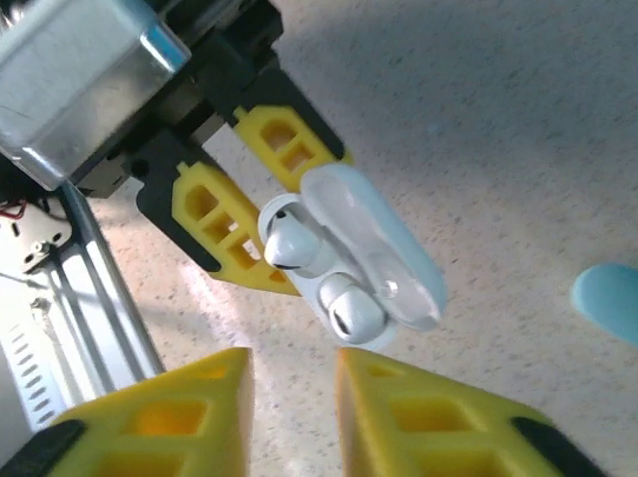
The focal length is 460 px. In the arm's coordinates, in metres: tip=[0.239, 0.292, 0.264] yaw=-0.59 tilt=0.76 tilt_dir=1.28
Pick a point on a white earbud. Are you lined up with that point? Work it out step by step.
White earbud: at (357, 317)
Where the gripper would land if lowered vertically: (390, 332)
Error right in the image ≈ 0.006 m (measured parallel to the ground, though from here the point appears left of the landing spot)
Error up in the image ≈ 0.010 m
Image right, in the arm's axes = (cos(yaw), sin(yaw)) = (cos(-0.59), sin(-0.59)) = (0.831, -0.556)
Image up, in the arm's axes = (-sin(yaw), cos(yaw)) = (0.556, 0.831)
Move = error right · image right + error up · image up = 0.006 · (0.831, -0.556) + 0.010 · (0.556, 0.831) = (0.011, 0.005) m
Target = tip + move = (0.239, 0.292) + (0.011, 0.005) = (0.250, 0.297) m
Length of the move = √(0.011² + 0.005²) = 0.012 m
Lined up (within 0.02 m)? 0.012 < 0.02, so yes
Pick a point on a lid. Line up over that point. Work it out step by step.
Lid: at (341, 199)
Where the gripper would land if lowered vertically: (390, 332)
Error right in the image ≈ 0.005 m (measured parallel to the ground, though from here the point appears left of the landing spot)
Error up in the image ≈ 0.045 m
Image right, in the arm's axes = (cos(yaw), sin(yaw)) = (cos(-0.59), sin(-0.59)) = (0.831, -0.556)
Image up, in the arm's axes = (-sin(yaw), cos(yaw)) = (0.556, 0.831)
Move = error right · image right + error up · image up = 0.005 · (0.831, -0.556) + 0.045 · (0.556, 0.831) = (0.029, 0.035) m
Target = tip + move = (0.239, 0.292) + (0.029, 0.035) = (0.268, 0.327) m
Length of the move = √(0.029² + 0.035²) = 0.045 m
Already lined up (within 0.02 m)? 0.045 ≥ 0.02, so no
